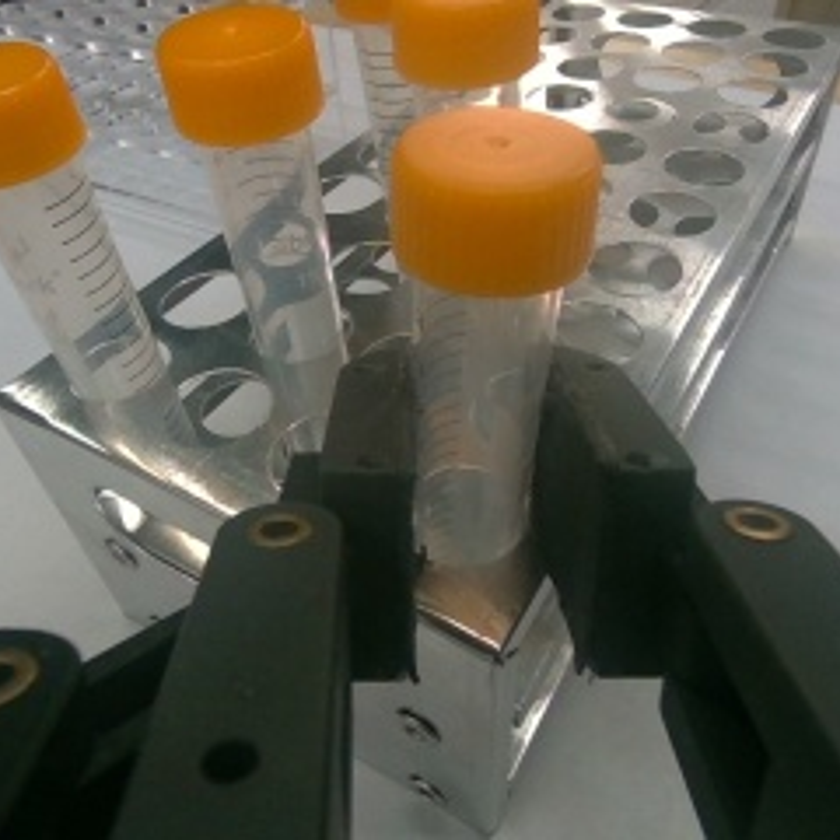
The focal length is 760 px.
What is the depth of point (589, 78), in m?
0.219
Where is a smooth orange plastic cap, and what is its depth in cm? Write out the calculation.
Location: (236, 54)
Edges: (169, 93), (315, 56)
Apparent span = sqrt((315 - 169)**2 + (93 - 56)**2) = 151 px
Actual span ~ 2.0 cm
Distance = focal length * actual span / apparent span = 760 * 2.0 / 151 = 10.1 cm
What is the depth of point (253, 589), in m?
0.064
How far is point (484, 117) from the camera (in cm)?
7.0
